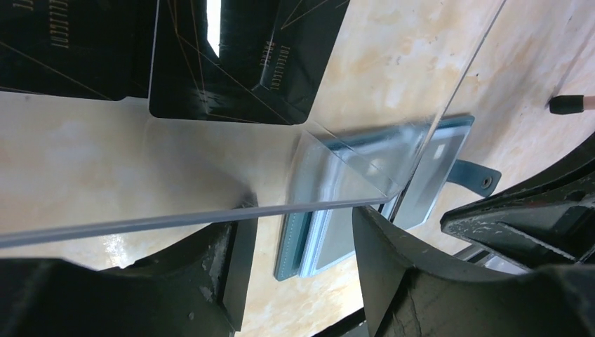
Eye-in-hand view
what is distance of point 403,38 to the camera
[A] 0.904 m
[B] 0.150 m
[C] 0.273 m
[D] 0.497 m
B
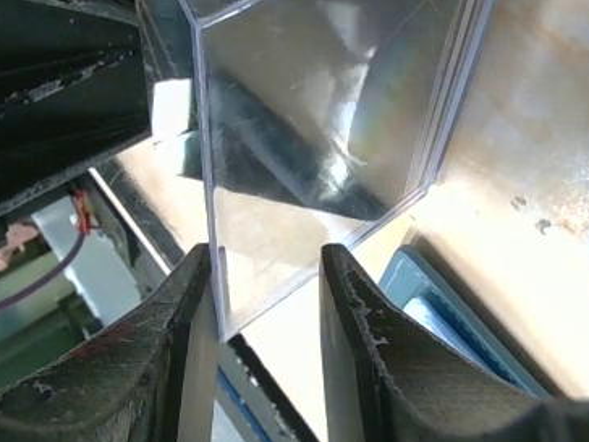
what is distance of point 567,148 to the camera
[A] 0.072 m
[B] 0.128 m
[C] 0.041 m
B
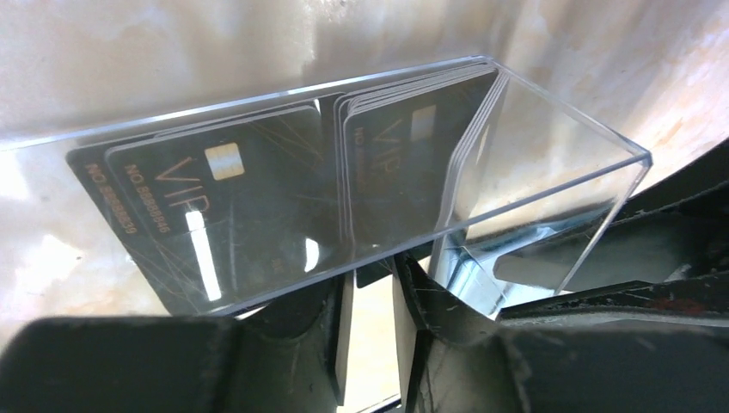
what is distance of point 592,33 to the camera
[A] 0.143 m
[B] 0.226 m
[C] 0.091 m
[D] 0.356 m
A
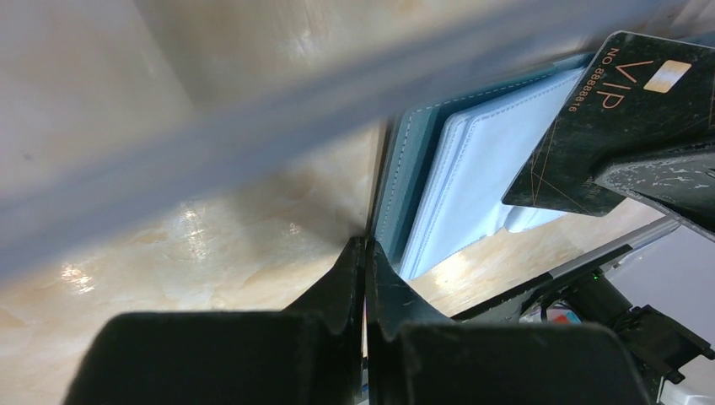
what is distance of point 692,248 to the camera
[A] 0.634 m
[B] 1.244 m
A
